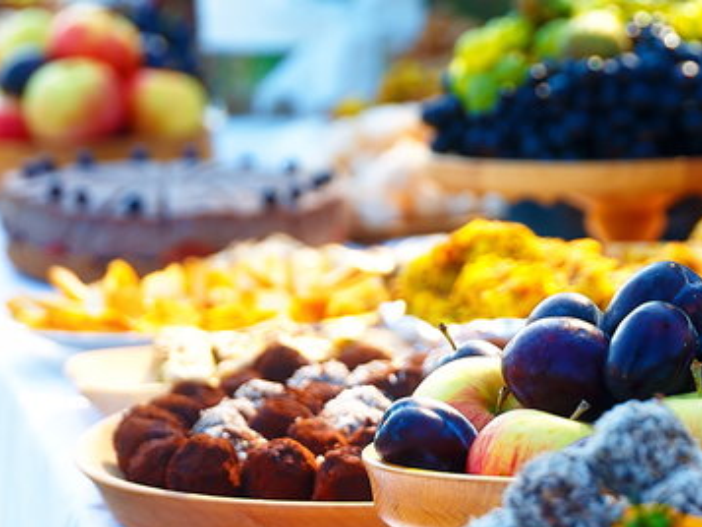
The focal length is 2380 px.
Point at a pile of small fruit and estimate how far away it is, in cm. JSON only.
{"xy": [618, 368], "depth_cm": 115.3}
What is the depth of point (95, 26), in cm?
251.1
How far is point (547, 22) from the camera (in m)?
2.219
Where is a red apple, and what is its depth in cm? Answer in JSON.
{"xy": [520, 441], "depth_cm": 114.6}
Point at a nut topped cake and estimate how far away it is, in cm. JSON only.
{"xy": [158, 209], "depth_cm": 199.2}
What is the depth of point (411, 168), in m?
2.219
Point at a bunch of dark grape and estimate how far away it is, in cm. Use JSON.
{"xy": [624, 107], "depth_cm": 199.6}
